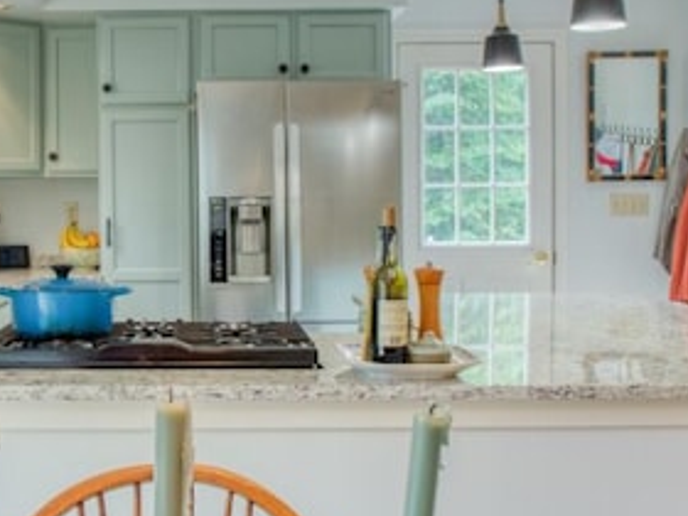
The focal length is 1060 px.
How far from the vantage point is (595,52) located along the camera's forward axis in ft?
18.2

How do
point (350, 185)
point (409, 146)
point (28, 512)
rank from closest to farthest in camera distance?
point (28, 512)
point (350, 185)
point (409, 146)

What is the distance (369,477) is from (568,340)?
0.76 meters

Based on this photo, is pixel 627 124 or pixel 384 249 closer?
pixel 384 249

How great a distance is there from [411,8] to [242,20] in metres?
1.13

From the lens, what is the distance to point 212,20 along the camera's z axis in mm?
4576

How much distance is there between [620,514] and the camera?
2.12m

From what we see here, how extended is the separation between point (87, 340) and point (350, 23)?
9.14 ft

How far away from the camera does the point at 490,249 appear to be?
551 cm

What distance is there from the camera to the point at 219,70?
458 cm

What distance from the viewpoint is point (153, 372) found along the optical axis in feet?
6.68

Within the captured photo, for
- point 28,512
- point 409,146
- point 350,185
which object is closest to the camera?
point 28,512

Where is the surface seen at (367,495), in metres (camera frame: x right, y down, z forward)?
(0.04, 0.45, 2.04)

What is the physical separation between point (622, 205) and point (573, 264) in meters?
0.39

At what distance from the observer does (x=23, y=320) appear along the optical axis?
2196 mm

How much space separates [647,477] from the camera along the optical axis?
2.11 meters

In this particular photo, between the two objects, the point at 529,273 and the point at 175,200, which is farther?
the point at 529,273

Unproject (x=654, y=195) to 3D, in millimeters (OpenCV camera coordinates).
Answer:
(1553, -320, 5623)

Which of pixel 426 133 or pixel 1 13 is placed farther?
pixel 426 133

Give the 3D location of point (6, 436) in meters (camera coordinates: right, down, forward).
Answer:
(-0.64, 0.34, 1.94)

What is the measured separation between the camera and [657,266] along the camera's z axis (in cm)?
563

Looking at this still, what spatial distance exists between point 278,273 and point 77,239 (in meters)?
1.23

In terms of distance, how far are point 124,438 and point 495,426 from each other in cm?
70
